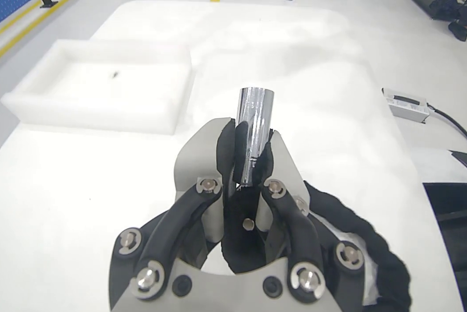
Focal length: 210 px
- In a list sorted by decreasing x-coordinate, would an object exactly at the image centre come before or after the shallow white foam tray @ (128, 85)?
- before
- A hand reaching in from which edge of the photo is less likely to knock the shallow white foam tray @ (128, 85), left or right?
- right
